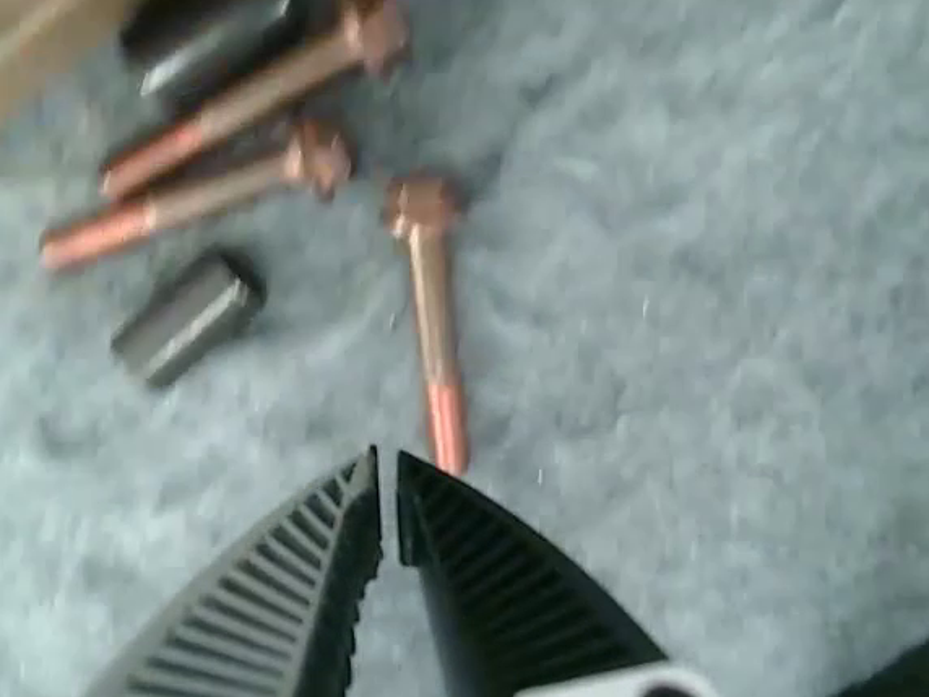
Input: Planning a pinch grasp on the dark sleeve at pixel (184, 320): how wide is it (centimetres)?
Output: 1.8 centimetres
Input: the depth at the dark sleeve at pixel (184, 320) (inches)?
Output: 6.8 inches
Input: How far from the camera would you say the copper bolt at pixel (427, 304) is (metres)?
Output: 0.171 metres
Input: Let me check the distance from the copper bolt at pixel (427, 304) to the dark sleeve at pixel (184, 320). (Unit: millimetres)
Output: 57 millimetres
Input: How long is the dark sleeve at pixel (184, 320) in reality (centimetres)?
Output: 4.0 centimetres
